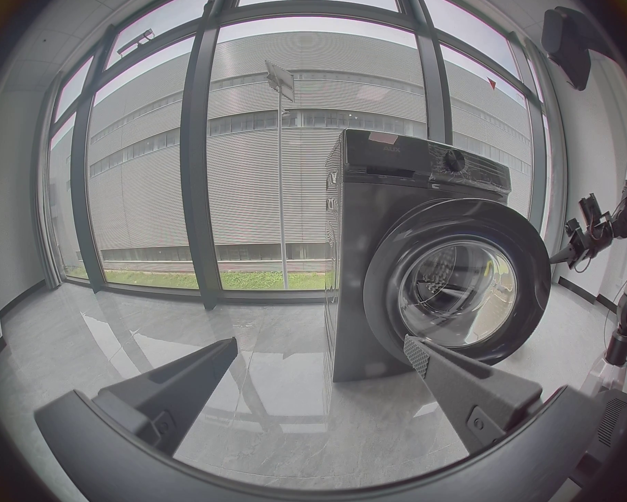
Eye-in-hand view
Find the distance between the spot at pixel (202, 198) and the camera. Reply in plain English. Answer: The camera depth at the spot at pixel (202, 198) is 0.914 m.
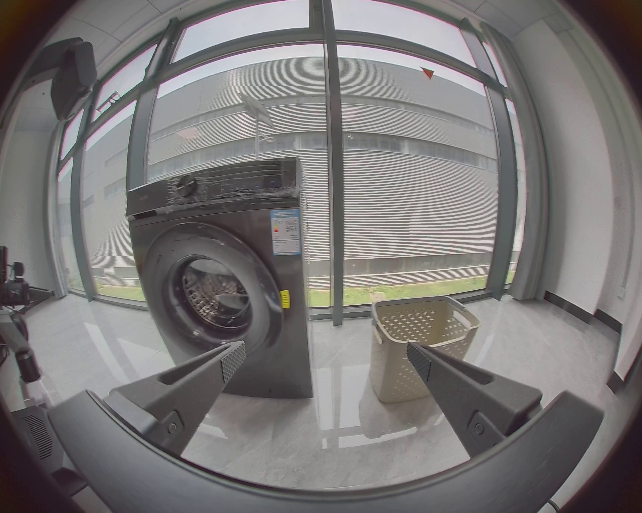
Find the distance between the spot at pixel (248, 185) and the camera. Reply in plain English. Answer: The camera depth at the spot at pixel (248, 185) is 0.366 m.
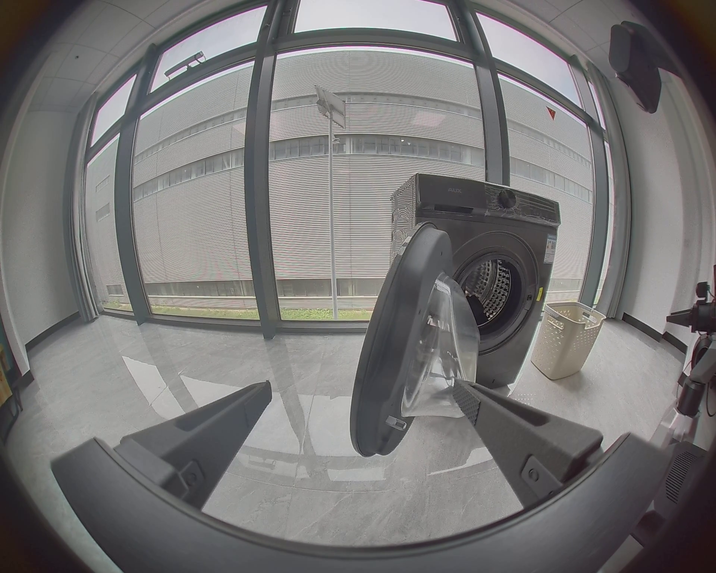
Find the distance between the spot at pixel (519, 316) and the camera. Reply in plain English. Answer: The camera depth at the spot at pixel (519, 316) is 0.594 m.
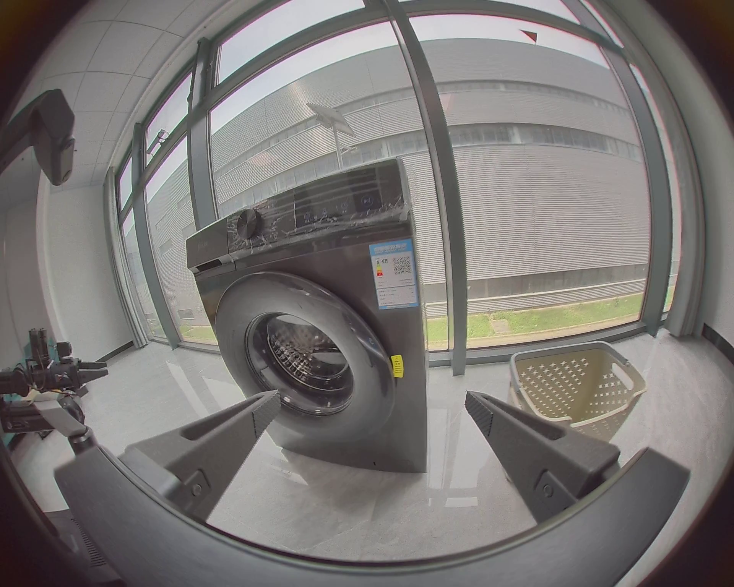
Find the distance between the spot at pixel (294, 264) and the camera. Reply in plain English. Answer: The camera depth at the spot at pixel (294, 264) is 0.344 m.
